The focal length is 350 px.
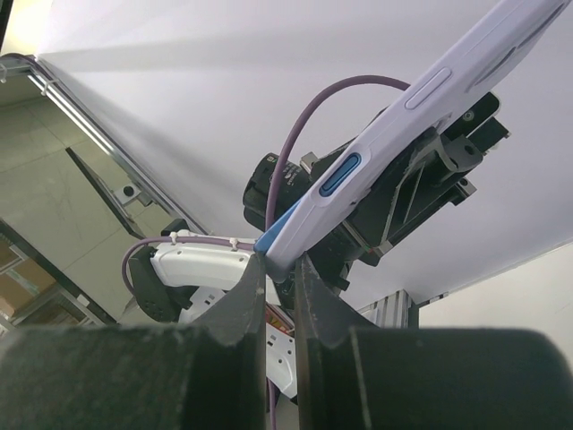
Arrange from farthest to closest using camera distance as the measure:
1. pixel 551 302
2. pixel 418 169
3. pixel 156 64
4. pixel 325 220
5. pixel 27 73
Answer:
pixel 27 73, pixel 156 64, pixel 551 302, pixel 418 169, pixel 325 220

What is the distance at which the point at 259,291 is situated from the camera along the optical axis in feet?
0.329

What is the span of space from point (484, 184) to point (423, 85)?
56.5 centimetres

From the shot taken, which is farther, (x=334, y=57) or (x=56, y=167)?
(x=56, y=167)

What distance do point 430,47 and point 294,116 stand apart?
0.242 m

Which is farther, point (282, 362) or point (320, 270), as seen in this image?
point (282, 362)

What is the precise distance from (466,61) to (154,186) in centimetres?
80.1

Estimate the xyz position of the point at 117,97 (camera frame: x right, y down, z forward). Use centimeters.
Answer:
(-36.9, -26.5, 75.2)

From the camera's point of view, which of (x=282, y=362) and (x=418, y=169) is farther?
(x=282, y=362)

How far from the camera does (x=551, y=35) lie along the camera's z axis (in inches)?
18.43

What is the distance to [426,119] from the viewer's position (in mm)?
119

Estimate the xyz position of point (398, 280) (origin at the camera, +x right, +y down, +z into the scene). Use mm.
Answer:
(239, 132, 750)

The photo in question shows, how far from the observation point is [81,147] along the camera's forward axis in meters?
2.885

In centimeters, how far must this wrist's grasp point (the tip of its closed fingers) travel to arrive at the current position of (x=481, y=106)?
19.0

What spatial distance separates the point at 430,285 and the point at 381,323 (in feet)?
0.422

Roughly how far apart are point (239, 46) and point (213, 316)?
2.017 ft

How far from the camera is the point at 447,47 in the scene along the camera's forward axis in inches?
20.04

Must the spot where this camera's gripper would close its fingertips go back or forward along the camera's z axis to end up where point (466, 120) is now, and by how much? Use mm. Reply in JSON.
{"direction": "forward", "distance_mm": 98}

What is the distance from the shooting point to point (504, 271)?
57.9 centimetres

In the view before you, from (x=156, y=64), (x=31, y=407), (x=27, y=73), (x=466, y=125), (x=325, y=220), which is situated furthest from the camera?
(x=27, y=73)

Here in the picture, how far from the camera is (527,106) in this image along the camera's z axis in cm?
51.7

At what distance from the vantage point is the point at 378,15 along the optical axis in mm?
510

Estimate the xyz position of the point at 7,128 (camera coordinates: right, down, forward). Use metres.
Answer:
(-2.105, -0.684, 2.600)

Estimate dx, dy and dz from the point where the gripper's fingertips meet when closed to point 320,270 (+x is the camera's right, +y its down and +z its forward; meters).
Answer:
(0.031, 0.027, 0.161)

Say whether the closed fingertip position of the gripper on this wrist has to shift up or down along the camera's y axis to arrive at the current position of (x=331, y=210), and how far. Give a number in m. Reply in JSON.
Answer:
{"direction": "up", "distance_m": 0.021}

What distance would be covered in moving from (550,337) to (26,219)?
2.888m

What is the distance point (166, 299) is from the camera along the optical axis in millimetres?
441
